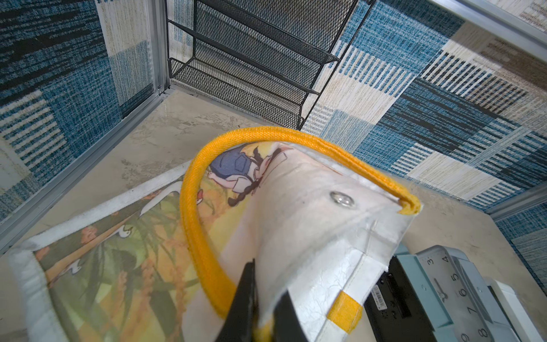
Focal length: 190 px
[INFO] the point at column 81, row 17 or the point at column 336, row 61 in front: The point at column 81, row 17.
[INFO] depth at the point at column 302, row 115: 58.9 cm.
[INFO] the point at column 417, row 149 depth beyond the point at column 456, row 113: 9.0 cm.
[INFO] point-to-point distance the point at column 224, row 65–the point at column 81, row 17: 28.7 cm.
